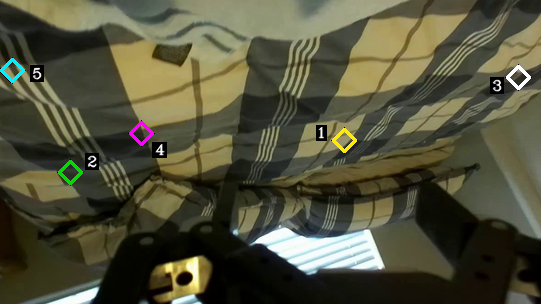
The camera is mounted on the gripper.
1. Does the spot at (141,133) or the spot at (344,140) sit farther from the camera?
spot at (344,140)
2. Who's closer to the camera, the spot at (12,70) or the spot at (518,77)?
spot at (12,70)
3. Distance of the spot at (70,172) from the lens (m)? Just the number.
0.50
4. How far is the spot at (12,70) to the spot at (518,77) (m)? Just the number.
0.87
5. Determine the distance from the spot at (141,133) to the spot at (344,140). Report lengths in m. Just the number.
0.50
